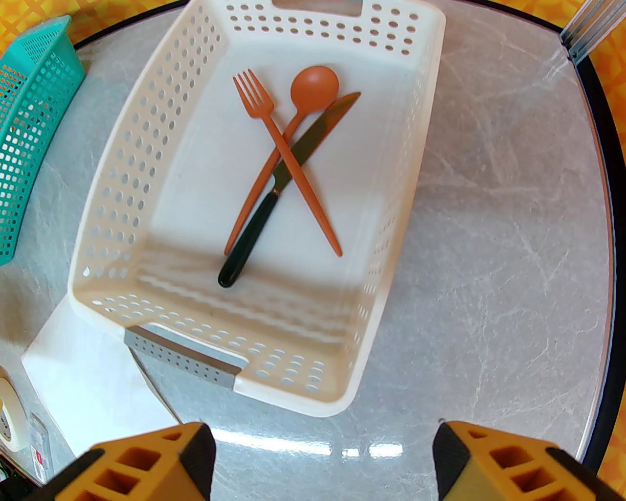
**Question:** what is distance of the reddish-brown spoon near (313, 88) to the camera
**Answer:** 0.238 meters

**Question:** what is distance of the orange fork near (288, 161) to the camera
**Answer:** 0.245 meters

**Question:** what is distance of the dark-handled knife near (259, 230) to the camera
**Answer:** 0.249 meters

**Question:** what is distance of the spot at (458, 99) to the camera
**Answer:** 0.248 meters

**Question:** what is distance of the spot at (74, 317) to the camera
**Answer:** 0.268 meters

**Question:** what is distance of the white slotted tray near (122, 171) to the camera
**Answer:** 0.204 meters

